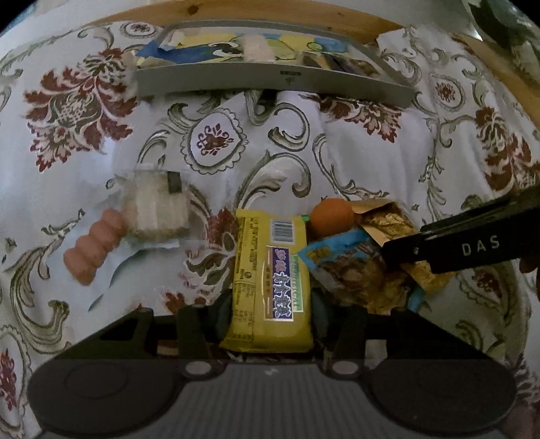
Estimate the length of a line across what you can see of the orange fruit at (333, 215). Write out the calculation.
True span ≈ 3.6 cm
Edge pixels: (309, 222), (352, 210)
Apparent span = sqrt((352 - 309)^2 + (222 - 210)^2) = 45 px
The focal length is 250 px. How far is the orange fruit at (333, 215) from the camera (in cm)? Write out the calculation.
Distance = focal length * true span / apparent span = 250 * 3.6 / 45 = 20.0 cm
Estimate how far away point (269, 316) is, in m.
0.14
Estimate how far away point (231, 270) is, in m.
0.17
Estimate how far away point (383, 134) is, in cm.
24.0
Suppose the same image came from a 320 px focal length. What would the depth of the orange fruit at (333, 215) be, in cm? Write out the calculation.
Distance = focal length * true span / apparent span = 320 * 3.6 / 45 = 25.6 cm
